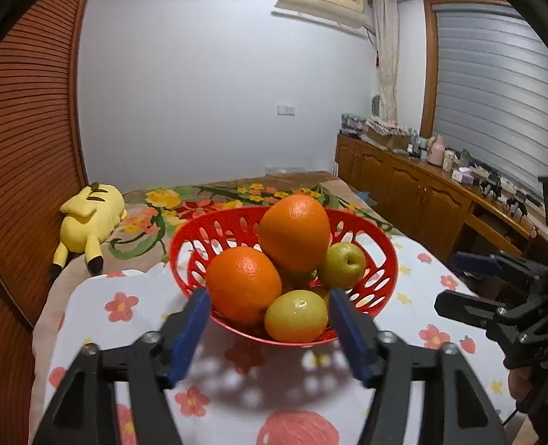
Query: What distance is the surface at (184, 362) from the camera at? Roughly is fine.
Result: 72 mm
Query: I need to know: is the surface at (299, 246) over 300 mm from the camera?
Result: No
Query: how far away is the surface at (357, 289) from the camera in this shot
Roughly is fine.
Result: 257 mm
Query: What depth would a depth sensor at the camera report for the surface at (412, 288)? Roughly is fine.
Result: 321 mm
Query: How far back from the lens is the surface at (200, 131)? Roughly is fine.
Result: 1823 mm
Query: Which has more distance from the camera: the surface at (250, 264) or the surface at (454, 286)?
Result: The surface at (454, 286)
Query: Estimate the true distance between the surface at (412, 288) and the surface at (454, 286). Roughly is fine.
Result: 109 mm
